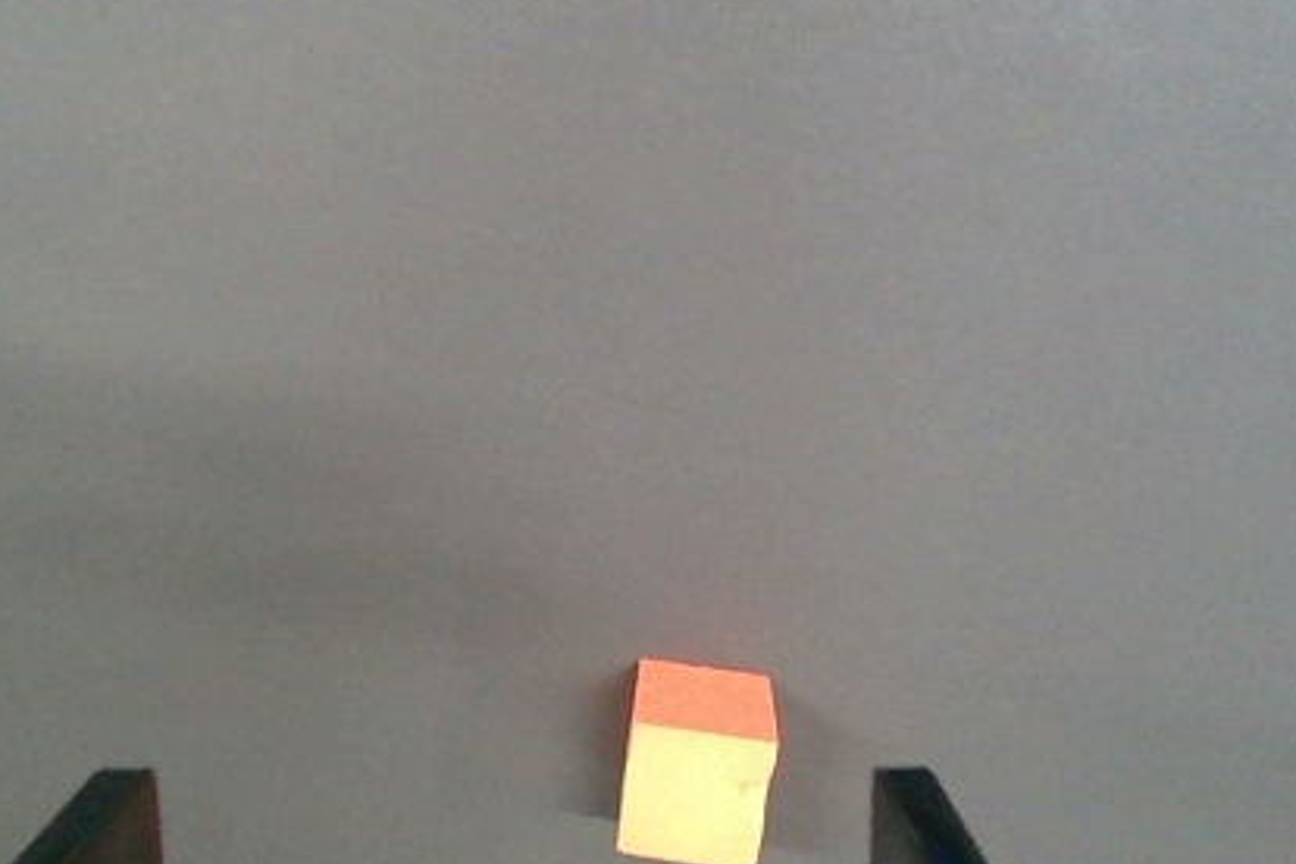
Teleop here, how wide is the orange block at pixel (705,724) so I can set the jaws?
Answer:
Roughly 6.1 cm.
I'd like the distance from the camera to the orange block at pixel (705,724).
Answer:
50.5 cm.
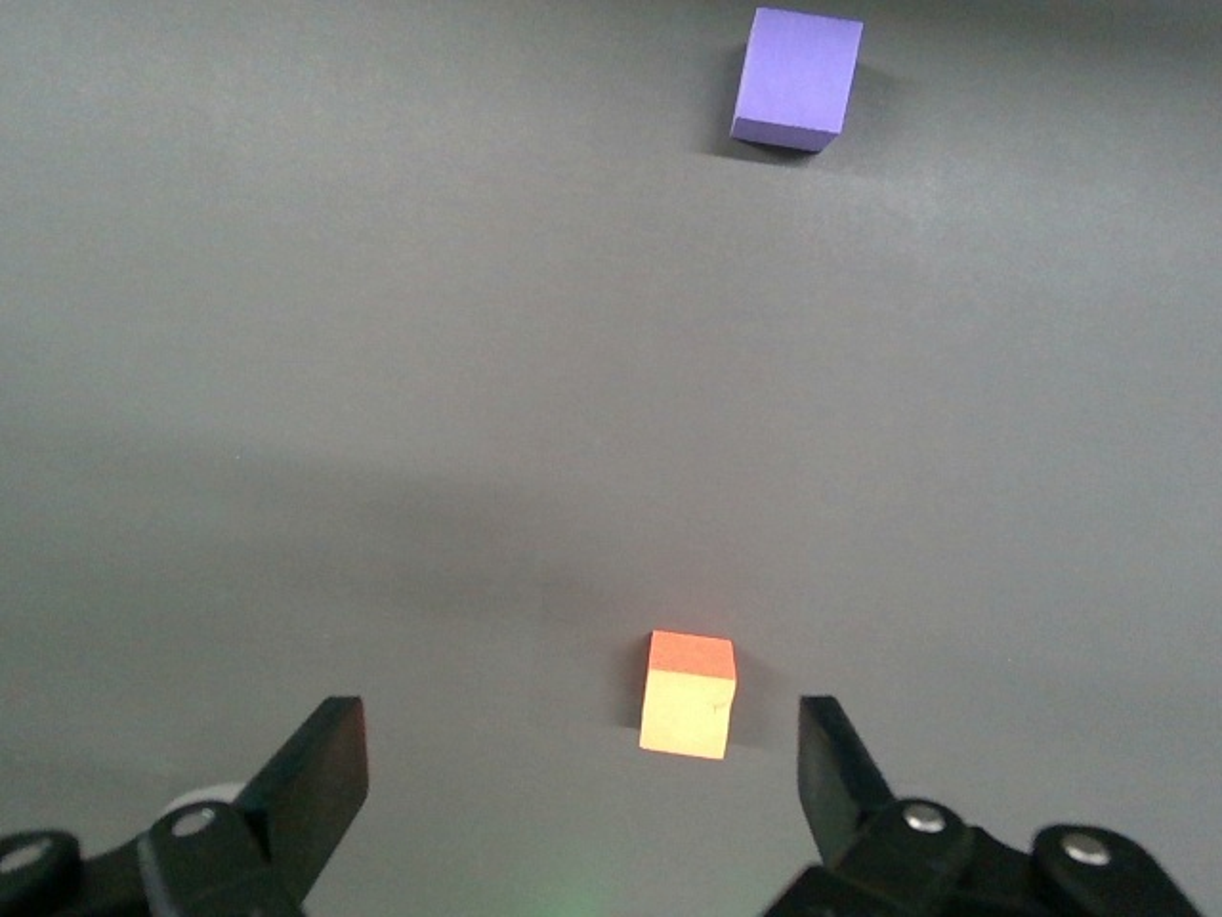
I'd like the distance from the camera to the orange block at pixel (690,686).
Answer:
50.1 cm.
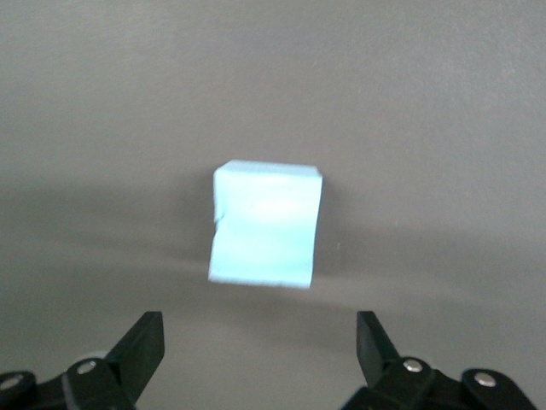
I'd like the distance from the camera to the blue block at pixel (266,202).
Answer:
18.4 cm.
